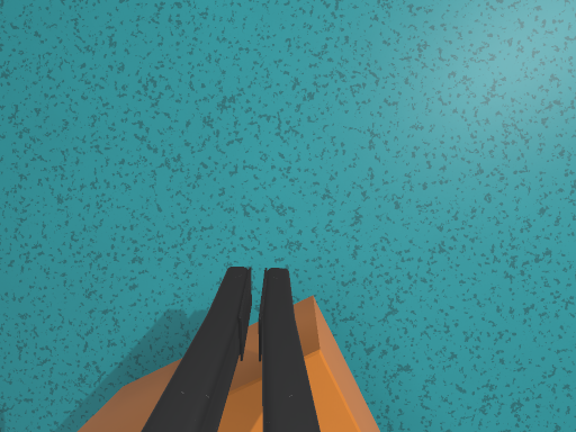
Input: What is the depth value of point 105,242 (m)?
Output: About 0.184 m.
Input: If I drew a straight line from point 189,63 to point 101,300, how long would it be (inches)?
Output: My estimate is 5.5 in.
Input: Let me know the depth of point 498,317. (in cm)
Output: It's roughly 17.6 cm from the lens.
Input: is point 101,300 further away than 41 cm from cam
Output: no
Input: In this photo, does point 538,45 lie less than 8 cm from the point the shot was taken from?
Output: no
